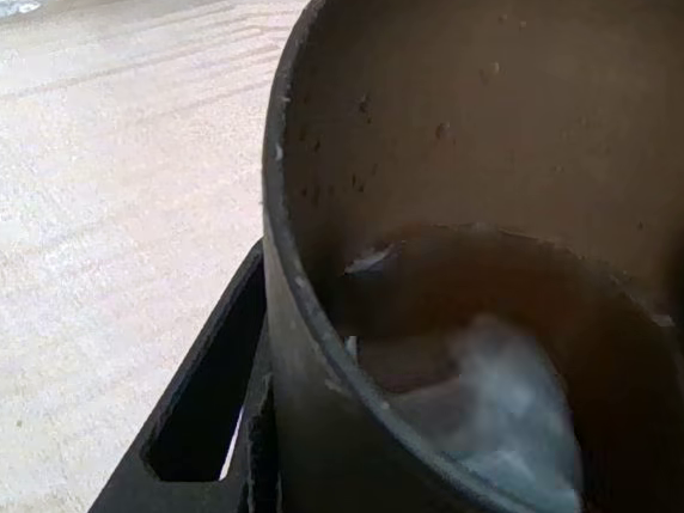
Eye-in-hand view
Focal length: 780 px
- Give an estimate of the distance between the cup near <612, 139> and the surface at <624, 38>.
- About 0.015 meters.
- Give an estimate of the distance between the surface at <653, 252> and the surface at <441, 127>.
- About 0.038 meters.
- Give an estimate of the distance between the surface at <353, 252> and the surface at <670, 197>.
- About 0.049 meters.
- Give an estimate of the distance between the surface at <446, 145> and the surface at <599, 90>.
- About 0.024 meters.
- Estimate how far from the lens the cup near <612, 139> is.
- About 0.114 meters.
